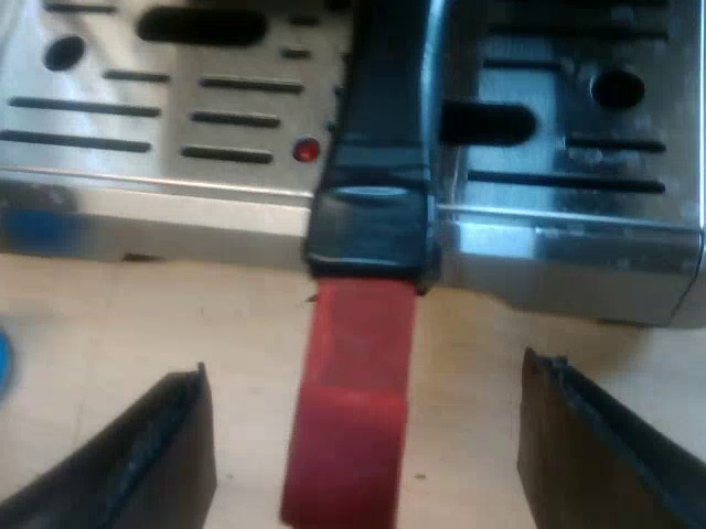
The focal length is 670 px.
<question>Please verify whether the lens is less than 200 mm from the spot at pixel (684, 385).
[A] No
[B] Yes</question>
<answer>A</answer>
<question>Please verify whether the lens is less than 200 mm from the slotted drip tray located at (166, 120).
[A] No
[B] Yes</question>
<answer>A</answer>
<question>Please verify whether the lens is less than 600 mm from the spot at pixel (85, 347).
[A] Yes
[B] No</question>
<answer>A</answer>
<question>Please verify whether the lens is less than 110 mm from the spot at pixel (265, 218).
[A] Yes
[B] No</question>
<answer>B</answer>
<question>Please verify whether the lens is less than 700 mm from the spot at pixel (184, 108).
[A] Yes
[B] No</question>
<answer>A</answer>
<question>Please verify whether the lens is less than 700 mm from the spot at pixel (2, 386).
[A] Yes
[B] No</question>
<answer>A</answer>
